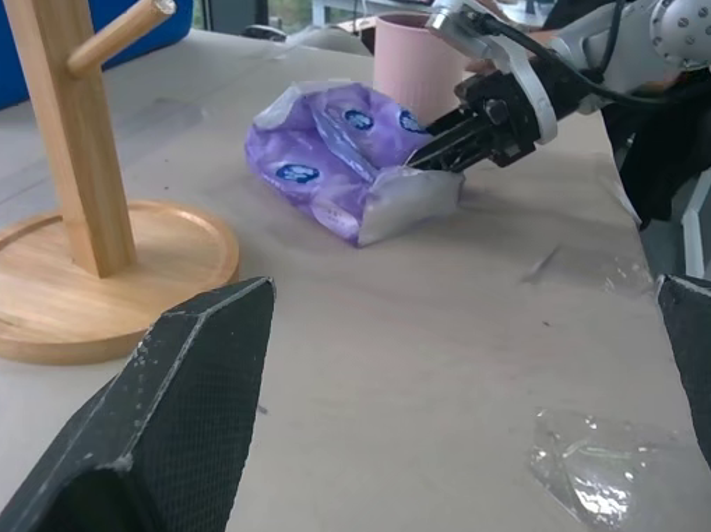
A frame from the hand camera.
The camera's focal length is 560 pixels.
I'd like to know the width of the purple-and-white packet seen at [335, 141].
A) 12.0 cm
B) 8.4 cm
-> A)
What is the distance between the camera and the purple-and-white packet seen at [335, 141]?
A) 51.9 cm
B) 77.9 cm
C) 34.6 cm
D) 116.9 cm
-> C)
